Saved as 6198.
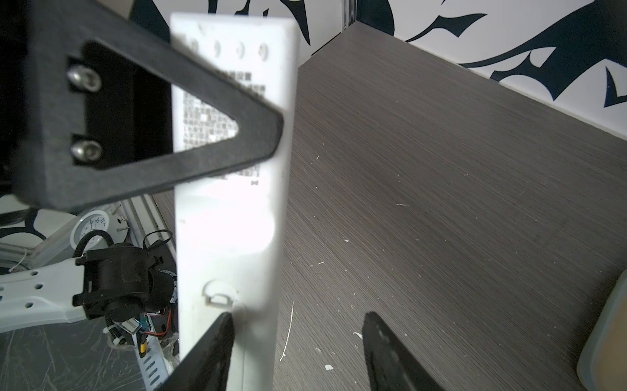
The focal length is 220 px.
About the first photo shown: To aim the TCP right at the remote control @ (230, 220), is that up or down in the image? up
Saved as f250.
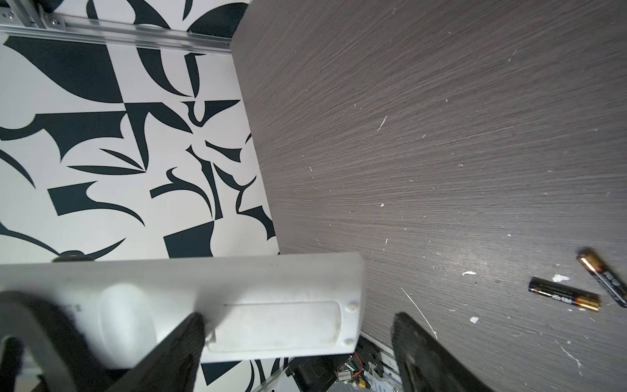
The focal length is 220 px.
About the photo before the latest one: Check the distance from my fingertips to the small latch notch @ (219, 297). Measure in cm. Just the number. 3.5
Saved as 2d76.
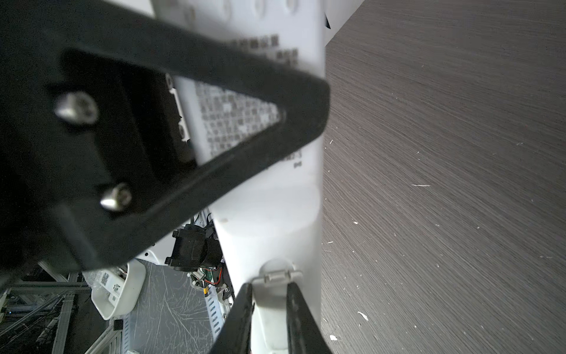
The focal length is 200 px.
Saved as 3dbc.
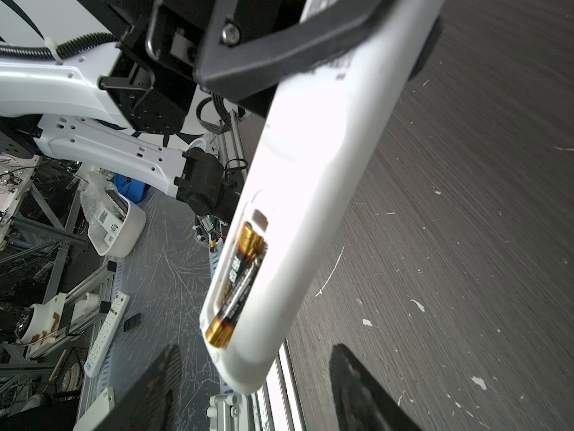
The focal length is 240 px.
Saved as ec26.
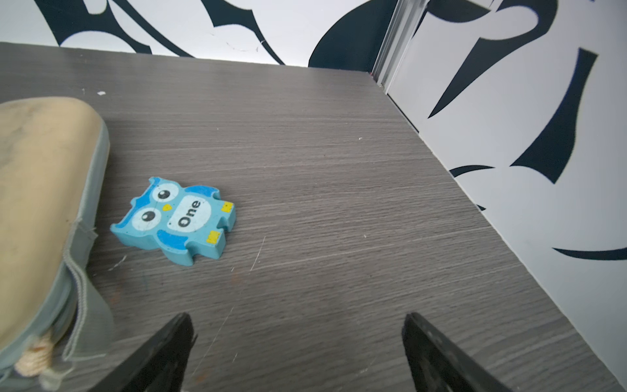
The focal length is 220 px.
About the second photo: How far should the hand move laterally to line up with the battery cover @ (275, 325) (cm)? left: 1.0
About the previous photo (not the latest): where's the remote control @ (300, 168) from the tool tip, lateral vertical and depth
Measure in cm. right: 1.5, up: 6.6, forward: 1.4
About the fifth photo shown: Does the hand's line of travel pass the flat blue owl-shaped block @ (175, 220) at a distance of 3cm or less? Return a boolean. False
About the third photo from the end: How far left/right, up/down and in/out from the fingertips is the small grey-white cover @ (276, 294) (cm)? right: 0.4, down: 0.1, back: 0.1
